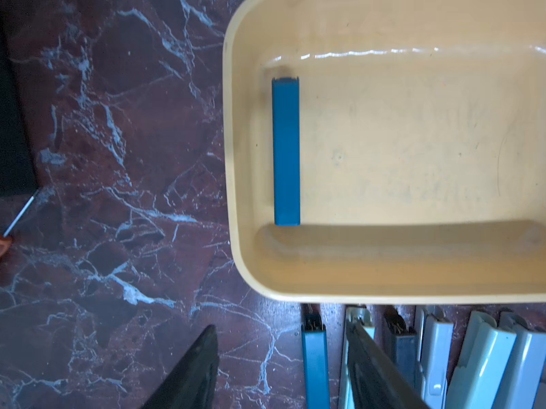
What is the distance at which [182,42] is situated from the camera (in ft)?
0.853

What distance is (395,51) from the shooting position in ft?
0.778

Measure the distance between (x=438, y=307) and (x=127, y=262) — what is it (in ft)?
1.247

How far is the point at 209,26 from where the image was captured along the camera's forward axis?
256mm

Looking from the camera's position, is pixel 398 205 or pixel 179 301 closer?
pixel 398 205

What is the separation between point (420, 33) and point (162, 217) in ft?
1.101

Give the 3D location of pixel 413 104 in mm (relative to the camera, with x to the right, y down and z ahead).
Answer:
(153, -102, 242)

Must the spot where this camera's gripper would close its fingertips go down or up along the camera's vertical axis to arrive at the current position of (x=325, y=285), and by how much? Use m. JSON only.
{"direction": "down", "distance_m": 0.022}

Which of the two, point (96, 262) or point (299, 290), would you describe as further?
point (96, 262)

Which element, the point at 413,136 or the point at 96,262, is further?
the point at 96,262

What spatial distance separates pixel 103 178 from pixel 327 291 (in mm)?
283

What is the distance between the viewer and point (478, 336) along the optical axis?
247mm

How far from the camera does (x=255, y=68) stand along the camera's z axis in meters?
0.243

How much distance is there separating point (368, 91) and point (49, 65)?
0.364 metres

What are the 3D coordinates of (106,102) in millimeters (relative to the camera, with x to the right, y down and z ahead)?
(-192, -111, 274)

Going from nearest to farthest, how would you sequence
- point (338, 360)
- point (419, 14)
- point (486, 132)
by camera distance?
point (419, 14)
point (486, 132)
point (338, 360)

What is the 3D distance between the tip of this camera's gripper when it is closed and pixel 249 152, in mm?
186

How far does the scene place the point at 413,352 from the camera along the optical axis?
0.242 m

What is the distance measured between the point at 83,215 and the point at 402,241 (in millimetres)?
383

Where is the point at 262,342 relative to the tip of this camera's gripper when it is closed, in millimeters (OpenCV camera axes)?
(-17, 113, 195)

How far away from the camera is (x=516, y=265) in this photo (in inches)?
8.87

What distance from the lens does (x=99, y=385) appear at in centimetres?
31.3

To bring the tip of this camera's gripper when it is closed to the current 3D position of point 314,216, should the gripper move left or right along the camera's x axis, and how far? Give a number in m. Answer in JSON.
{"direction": "right", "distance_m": 0.044}

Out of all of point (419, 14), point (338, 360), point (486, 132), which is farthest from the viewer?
point (338, 360)

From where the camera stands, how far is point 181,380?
67 millimetres

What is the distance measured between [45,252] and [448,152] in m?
0.493

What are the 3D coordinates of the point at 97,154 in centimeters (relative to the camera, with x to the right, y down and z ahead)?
(-20.7, -5.6, 28.1)
